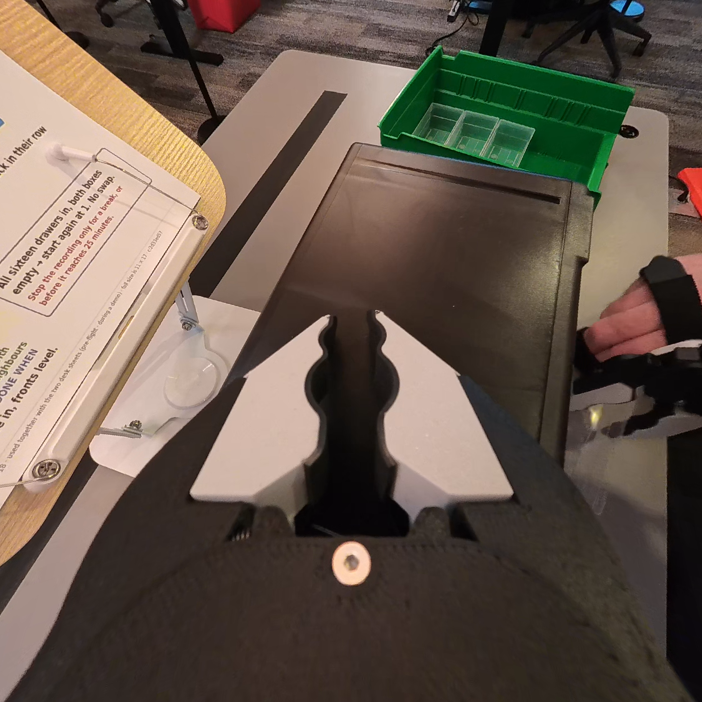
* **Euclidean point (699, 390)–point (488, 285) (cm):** 18
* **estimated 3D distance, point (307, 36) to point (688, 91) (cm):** 222
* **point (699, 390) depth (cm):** 21
